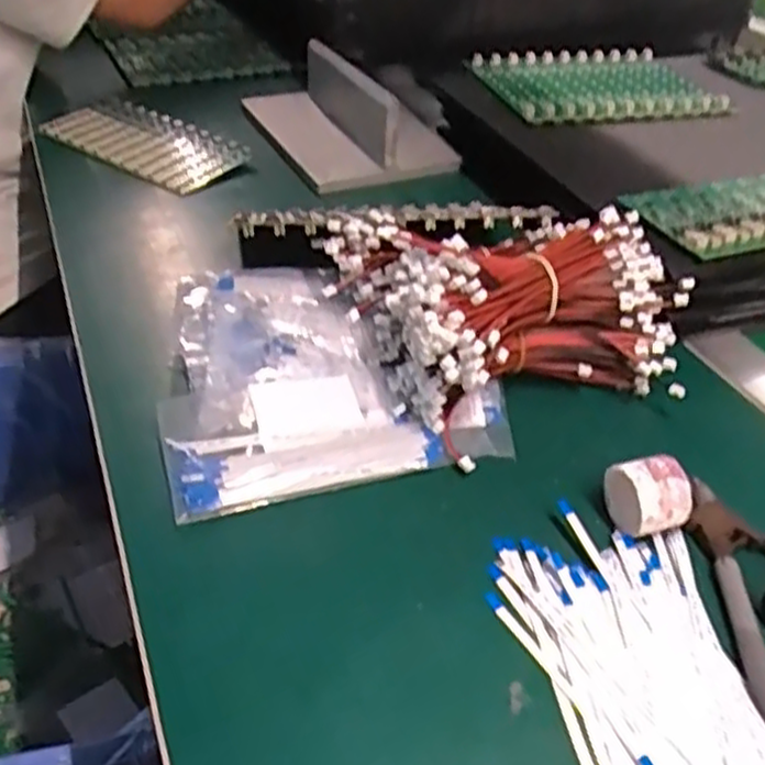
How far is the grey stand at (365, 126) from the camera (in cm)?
72.2
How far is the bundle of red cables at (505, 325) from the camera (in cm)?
45.7
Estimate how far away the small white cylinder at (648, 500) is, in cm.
37.3
